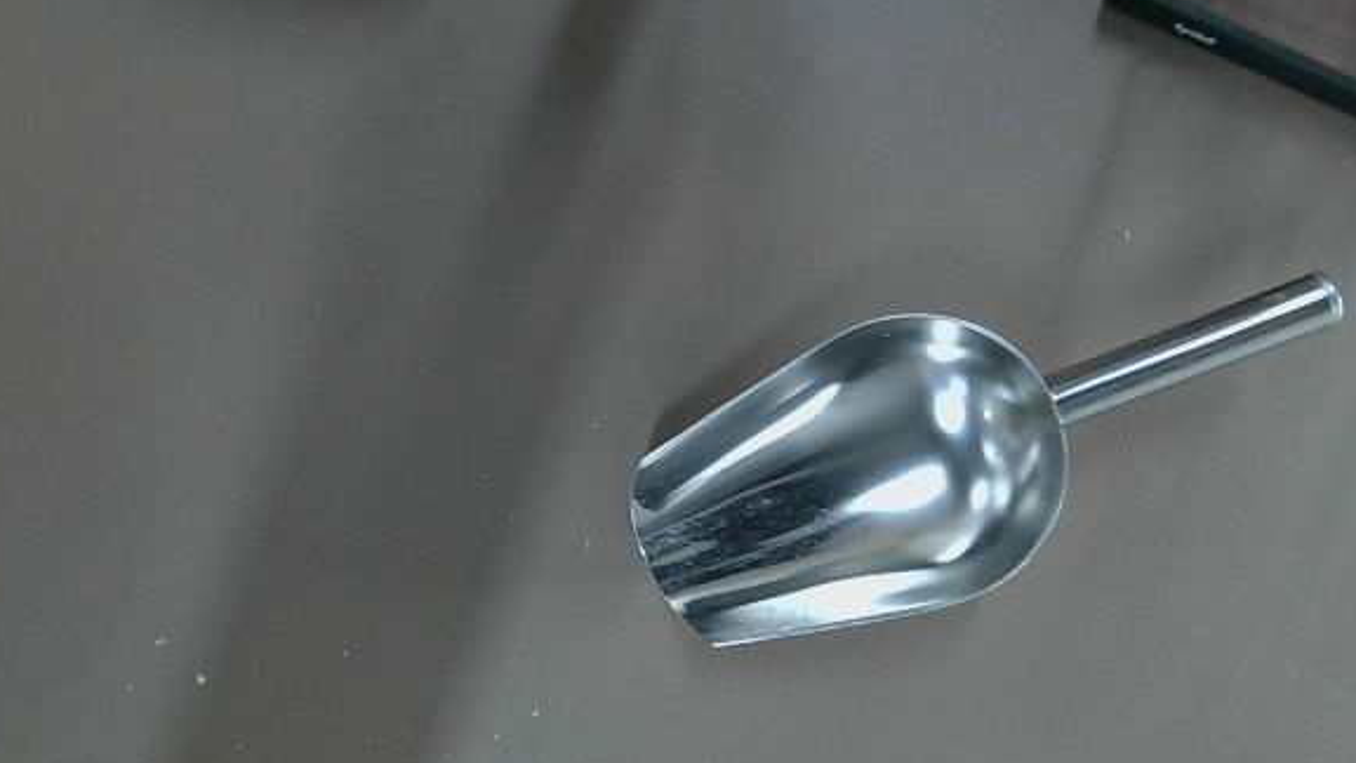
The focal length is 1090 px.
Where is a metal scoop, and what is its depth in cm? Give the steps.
Location: (865, 476)
Edges: (659, 589), (1215, 311)
Size in the image = sqrt((1215 - 659)^2 + (589 - 311)^2) = 622 px
Actual size ≈ 20.7 cm
Depth = focal length * actual size / size in the image = 1090 * 20.7 / 622 = 36.3 cm
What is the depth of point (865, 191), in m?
0.390
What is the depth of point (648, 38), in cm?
38.4
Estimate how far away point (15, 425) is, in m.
0.377
